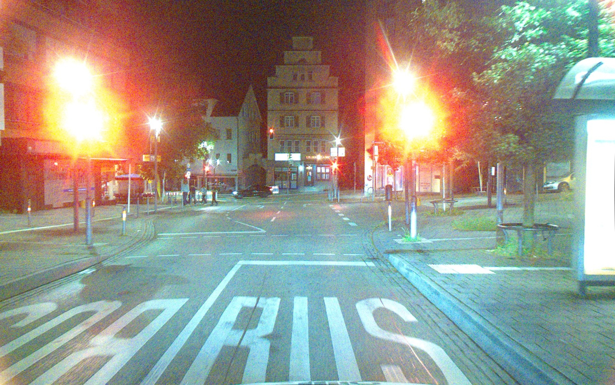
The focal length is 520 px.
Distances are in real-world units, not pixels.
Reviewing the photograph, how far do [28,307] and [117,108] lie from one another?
30.8 metres

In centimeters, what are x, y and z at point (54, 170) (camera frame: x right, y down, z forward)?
(-1632, -114, 3275)

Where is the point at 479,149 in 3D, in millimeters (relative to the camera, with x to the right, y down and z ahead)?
(3259, -741, 10057)

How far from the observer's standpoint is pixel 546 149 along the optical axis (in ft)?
33.7

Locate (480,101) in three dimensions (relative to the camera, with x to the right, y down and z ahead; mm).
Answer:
(3140, -1568, 9677)

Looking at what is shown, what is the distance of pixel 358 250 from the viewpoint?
1247 centimetres

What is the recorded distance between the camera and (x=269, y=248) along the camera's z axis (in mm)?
12662

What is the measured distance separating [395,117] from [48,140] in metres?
29.0

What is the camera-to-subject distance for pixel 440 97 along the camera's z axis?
36.8ft

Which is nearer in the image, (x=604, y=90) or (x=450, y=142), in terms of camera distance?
(x=604, y=90)

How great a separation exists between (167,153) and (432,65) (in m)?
31.6

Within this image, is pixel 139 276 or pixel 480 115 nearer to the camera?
pixel 139 276

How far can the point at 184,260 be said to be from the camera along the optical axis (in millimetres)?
10581

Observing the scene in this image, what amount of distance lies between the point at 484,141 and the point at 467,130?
540mm

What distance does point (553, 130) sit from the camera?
973cm

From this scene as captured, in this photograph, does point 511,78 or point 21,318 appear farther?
point 511,78

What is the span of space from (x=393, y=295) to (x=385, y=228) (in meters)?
10.4

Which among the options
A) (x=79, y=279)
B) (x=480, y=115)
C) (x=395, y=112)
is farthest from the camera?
(x=395, y=112)

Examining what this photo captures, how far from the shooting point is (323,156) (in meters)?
69.0

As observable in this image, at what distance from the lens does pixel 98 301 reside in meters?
7.03

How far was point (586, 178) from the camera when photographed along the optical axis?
654cm

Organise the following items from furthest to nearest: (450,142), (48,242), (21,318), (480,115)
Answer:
1. (48,242)
2. (450,142)
3. (480,115)
4. (21,318)

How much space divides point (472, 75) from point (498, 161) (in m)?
1.88
